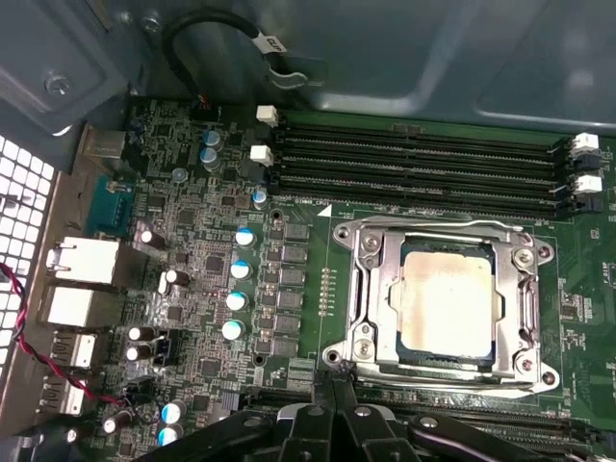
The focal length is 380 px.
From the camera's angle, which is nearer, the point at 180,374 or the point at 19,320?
the point at 19,320

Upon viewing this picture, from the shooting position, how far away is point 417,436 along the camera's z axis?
0.095 m

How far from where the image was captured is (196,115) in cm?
19.7

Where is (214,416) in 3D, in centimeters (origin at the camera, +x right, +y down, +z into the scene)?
(-4.0, 7.7, 16.3)

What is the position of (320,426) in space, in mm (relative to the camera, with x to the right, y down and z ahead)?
(3, 45, 90)

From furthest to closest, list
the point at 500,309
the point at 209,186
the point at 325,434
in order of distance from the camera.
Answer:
the point at 209,186 > the point at 500,309 > the point at 325,434

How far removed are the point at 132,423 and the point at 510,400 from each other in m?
0.164

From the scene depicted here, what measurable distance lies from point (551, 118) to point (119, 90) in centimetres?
19.7

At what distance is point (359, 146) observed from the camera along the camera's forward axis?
18.9cm

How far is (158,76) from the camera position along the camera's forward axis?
177 mm

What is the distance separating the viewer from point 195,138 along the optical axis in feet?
0.636

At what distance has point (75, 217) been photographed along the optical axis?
0.532ft

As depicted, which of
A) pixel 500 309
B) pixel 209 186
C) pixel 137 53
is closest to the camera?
pixel 137 53

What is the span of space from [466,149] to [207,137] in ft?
0.416

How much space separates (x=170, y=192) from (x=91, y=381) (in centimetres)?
9.0

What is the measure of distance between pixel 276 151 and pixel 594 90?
0.463ft

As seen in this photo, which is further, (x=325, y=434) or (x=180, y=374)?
(x=180, y=374)

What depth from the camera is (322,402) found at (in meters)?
0.118

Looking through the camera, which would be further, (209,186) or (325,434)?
(209,186)

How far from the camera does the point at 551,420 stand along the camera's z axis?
160 mm

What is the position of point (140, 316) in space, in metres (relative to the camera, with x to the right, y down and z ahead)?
(-0.076, 0.037, 0.174)

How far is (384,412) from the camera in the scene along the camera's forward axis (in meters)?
0.108
